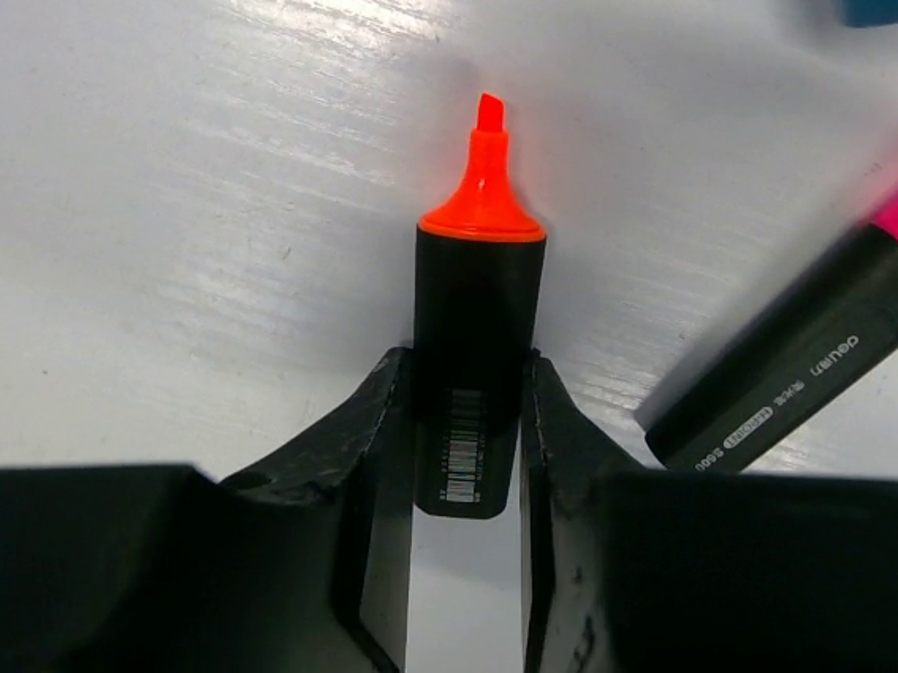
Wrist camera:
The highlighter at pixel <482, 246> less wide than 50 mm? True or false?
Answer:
True
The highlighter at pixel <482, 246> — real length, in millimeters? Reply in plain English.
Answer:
Lengthwise, the highlighter at pixel <482, 246> comes in at around 96 mm.
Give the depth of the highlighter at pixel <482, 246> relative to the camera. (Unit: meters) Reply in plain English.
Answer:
Along the camera's viewing axis, the highlighter at pixel <482, 246> is 0.125 m out.
